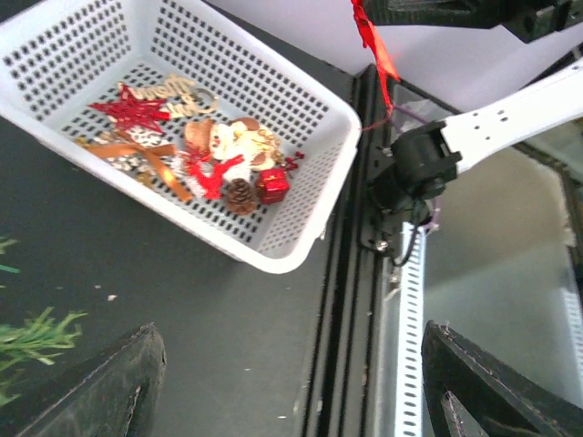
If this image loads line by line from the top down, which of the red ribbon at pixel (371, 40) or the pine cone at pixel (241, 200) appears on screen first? the red ribbon
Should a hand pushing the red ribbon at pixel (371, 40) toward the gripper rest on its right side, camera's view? yes
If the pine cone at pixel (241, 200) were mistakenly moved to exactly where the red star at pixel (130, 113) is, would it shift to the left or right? left
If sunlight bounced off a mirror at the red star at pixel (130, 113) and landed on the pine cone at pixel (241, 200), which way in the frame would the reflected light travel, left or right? right
